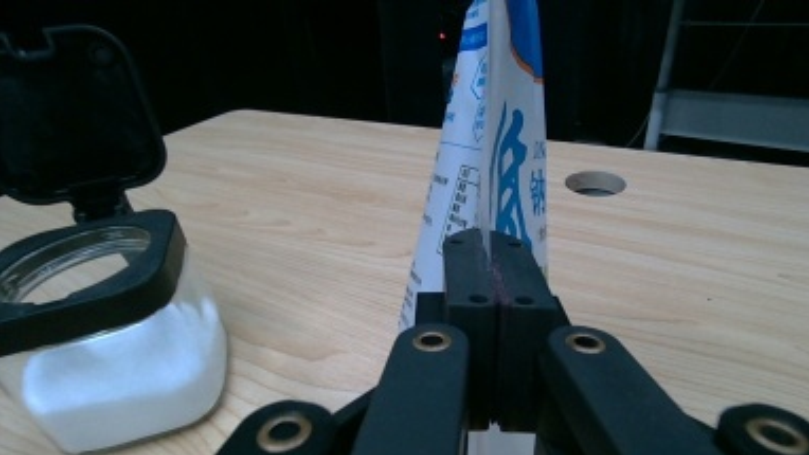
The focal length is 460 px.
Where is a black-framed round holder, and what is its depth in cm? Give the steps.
Location: (113, 350)
Endpoints: (111, 37), (111, 445)
Span in pixels = 445 − 37 = 408 px
Actual span ≈ 17.8 cm
Distance = focal length × actual span ÷ span in pixels = 460 × 17.8 ÷ 408 = 20.1 cm
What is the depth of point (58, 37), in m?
0.191
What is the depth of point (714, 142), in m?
1.433
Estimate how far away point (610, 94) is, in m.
1.683
